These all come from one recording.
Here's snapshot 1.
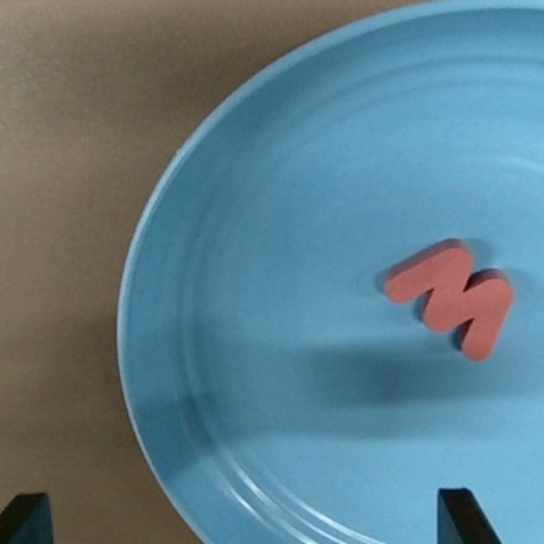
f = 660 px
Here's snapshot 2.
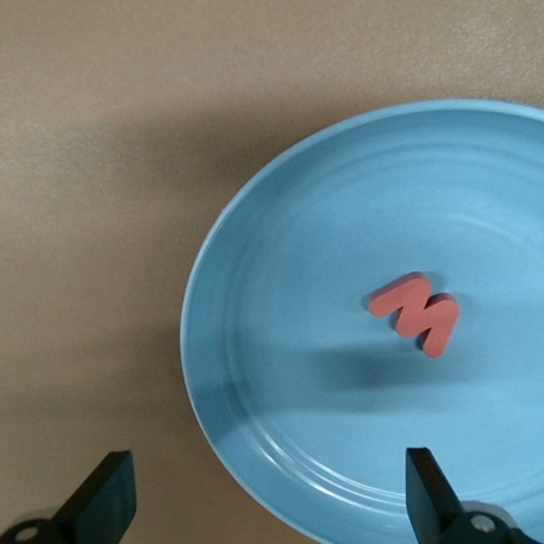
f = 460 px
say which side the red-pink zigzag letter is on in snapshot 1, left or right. Right.
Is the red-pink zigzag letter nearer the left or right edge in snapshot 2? Right.
